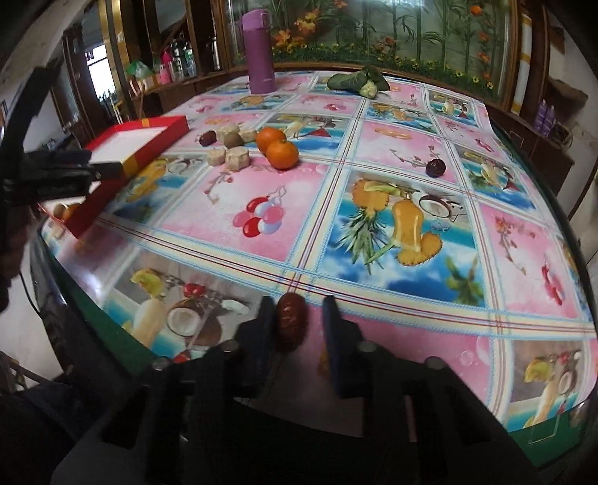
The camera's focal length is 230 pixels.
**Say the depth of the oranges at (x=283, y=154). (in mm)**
~209 mm

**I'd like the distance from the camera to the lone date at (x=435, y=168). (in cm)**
~20.3 cm

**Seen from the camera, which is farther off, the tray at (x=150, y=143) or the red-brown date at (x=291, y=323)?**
the tray

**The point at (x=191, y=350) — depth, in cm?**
~11.4 cm

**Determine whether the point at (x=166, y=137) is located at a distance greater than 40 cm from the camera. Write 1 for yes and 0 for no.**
0

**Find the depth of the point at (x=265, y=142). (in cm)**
~22.8 cm

